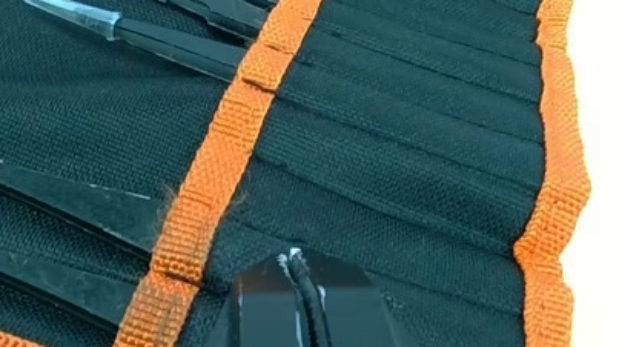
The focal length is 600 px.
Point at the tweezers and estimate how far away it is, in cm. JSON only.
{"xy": [212, 57], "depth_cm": 14.5}
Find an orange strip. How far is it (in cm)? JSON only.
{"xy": [158, 310], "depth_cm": 10.3}
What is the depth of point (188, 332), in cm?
10.2
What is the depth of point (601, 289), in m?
0.119
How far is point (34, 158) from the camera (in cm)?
12.0
